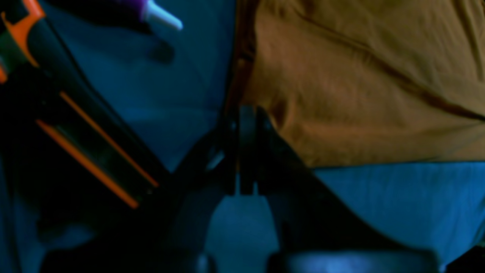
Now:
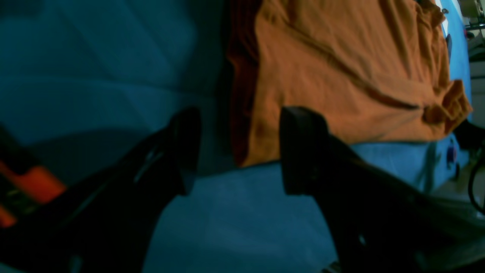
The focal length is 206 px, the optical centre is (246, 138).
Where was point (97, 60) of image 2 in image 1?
[213, 95]
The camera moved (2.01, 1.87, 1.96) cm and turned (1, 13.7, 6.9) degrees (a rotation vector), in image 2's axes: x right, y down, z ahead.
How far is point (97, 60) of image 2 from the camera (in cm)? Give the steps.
Match in image 1: (213, 95)
Lens distortion: small
With the camera's turn undone = (213, 95) rotated by (-1, -13.7, -6.9) degrees = (154, 103)
Parallax in x = 154 - 97 = 57 px
Pixels from centre = 154 - 246 = -92 px
Depth = (focal length · move right - pixels from centre · move ahead) / parallax = (206 · 2.01 - (-92) · 1.96) / 57 = (414.06 - (-180.32)) / 57 = 594.38 / 57 = 10.4 cm
